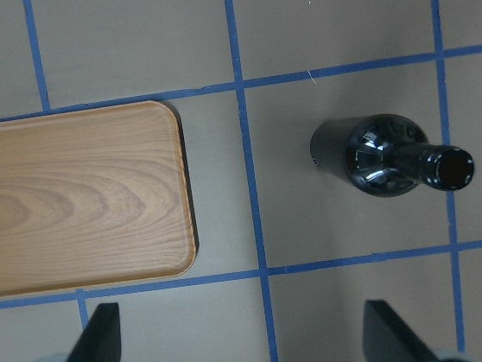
Compute the lateral displacement of the brown wooden tray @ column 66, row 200 from the center of the fingertips. Give it in centimetres. Answer in JSON. Use signs: + is right.
=> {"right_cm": -19.7}
Along the approach vector, what's the offset from the TCP to the brown wooden tray? Give it in centimetres. Answer in JSON.
=> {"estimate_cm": 35.1}
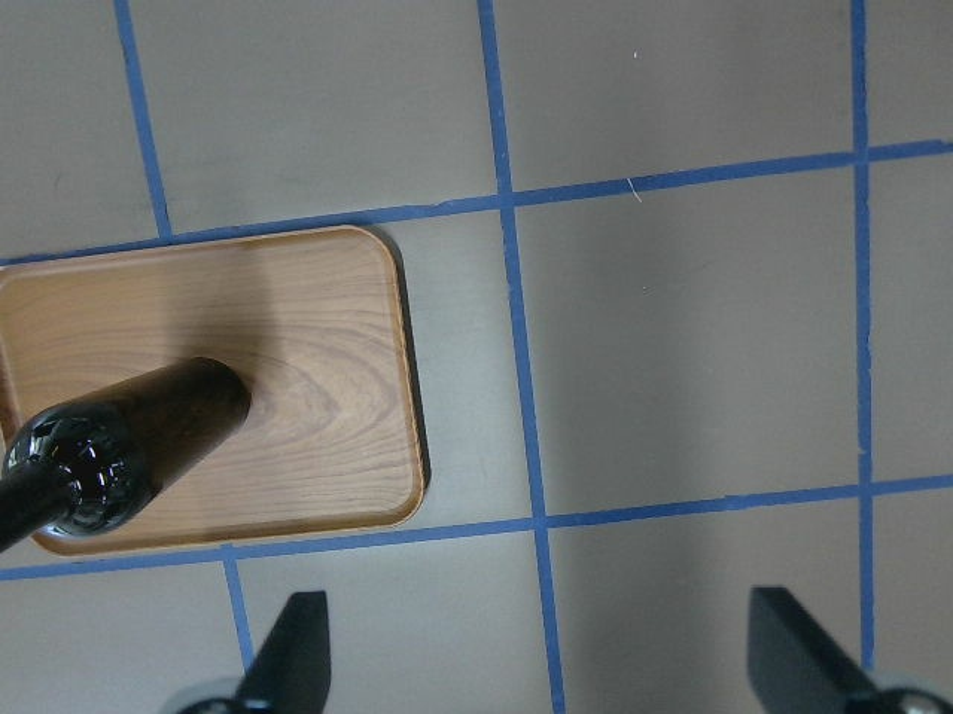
Compute the lateral displacement of the brown wooden tray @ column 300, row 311 from the center of the fingertips. Give it in centimetres. Answer in JSON. Count right as positive.
=> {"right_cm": -14.5}
Along the approach vector, what's the offset from the TCP to the brown wooden tray? Give it in centimetres. Answer in JSON.
=> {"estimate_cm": 34.3}
